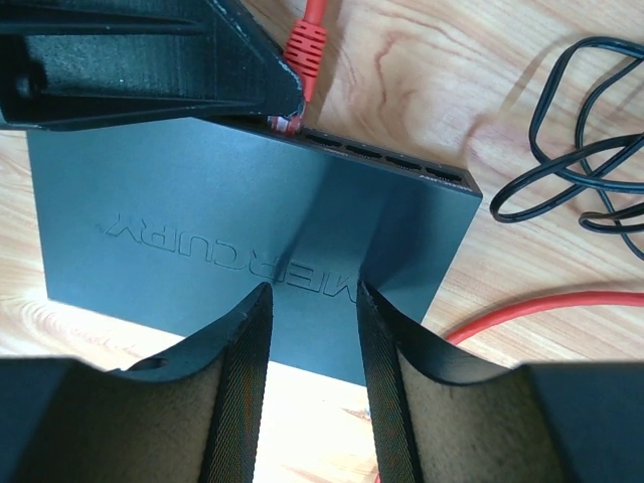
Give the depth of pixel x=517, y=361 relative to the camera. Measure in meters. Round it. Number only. 0.19
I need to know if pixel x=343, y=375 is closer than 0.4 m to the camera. yep
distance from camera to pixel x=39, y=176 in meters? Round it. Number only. 0.14
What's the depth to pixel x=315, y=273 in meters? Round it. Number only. 0.15
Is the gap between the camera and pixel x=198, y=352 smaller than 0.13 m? yep
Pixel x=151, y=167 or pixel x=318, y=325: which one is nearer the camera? pixel x=151, y=167
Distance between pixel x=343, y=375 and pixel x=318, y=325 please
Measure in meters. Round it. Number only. 0.03
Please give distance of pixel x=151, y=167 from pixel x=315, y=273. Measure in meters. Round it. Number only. 0.07
